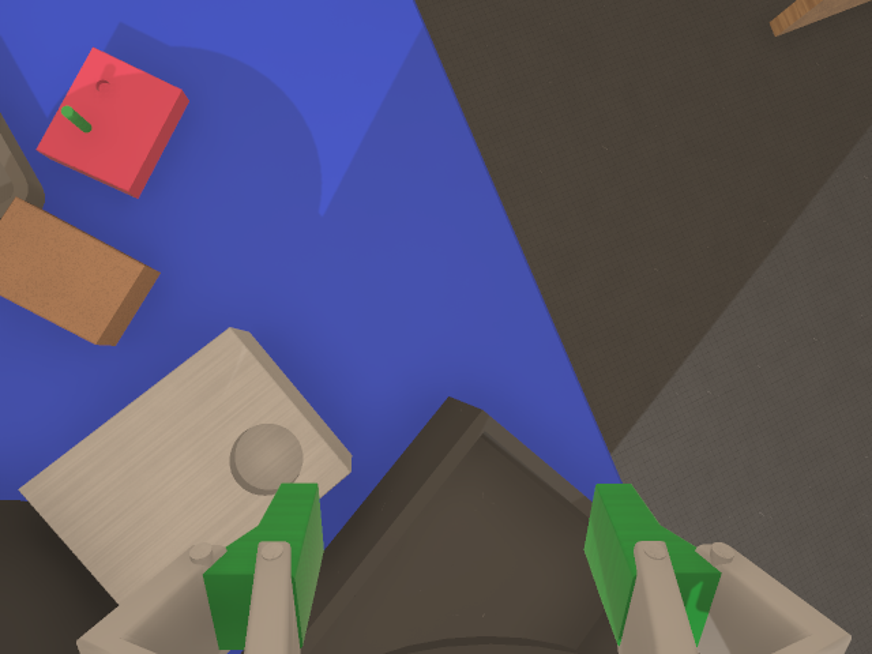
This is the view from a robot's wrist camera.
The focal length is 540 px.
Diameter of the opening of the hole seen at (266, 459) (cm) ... 3.3 centimetres
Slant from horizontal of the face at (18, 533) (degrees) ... 87°
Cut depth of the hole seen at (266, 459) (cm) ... 1.1 centimetres
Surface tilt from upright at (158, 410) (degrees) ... 90°
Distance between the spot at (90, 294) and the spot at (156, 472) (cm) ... 9.5 centimetres
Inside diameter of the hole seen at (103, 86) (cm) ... 0.7 centimetres
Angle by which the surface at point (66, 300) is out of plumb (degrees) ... 90°
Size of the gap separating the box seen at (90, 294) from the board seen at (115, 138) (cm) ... 2.6 centimetres
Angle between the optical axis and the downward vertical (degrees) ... 9°
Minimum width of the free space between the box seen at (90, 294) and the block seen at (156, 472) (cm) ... 3.7 centimetres
